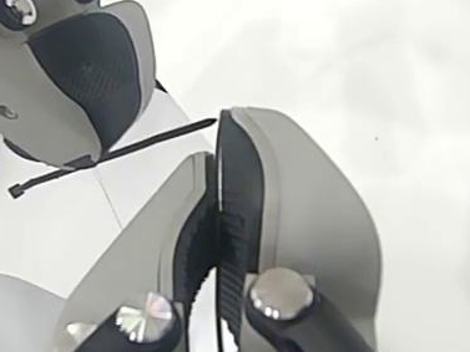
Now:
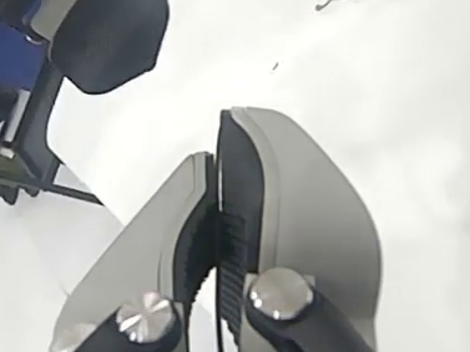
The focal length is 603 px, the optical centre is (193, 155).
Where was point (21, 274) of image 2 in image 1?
hidden
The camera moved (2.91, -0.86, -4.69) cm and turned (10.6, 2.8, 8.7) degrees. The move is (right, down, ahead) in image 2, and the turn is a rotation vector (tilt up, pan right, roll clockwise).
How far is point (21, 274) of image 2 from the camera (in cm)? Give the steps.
Match in image 1: hidden, so can't triangulate
Depth: about 235.0 cm
